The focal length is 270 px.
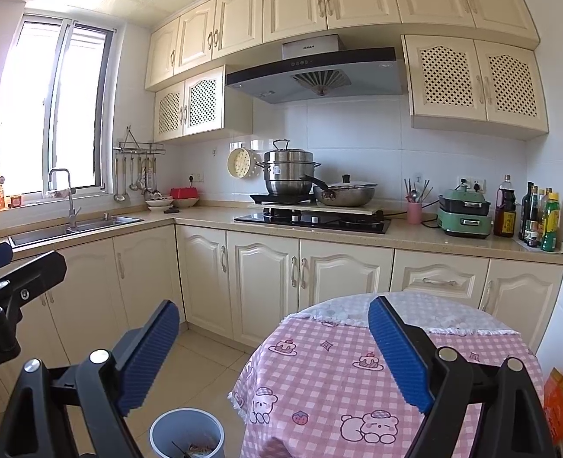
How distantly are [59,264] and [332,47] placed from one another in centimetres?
141.3

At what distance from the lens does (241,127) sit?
1.724 m

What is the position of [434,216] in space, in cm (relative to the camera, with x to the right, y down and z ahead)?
(86.7, -6.9, 133.5)

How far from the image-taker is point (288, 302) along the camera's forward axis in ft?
4.093

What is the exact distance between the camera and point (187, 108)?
5.568 feet

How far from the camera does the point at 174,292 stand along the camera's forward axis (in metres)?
1.565

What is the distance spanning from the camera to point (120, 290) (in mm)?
1203

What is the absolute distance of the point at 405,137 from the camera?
1370mm

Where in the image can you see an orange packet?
(558, 407)

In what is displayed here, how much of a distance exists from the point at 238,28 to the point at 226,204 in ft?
4.262

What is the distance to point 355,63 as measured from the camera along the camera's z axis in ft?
3.234

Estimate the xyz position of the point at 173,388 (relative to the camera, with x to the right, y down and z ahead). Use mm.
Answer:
(-543, 816, 1103)

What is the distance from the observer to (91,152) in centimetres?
154.3

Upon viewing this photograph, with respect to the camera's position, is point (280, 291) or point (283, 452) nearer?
point (283, 452)

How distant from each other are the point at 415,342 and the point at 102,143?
2.149 metres

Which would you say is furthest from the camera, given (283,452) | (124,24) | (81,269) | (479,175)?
(124,24)

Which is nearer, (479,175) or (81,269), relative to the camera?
(81,269)

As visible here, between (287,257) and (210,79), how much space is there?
1.299m
